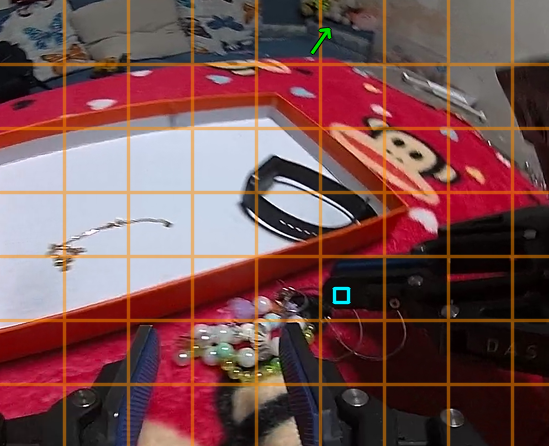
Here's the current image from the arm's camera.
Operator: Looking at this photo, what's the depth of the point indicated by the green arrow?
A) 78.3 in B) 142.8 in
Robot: A
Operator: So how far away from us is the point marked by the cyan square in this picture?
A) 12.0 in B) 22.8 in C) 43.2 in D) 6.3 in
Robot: D
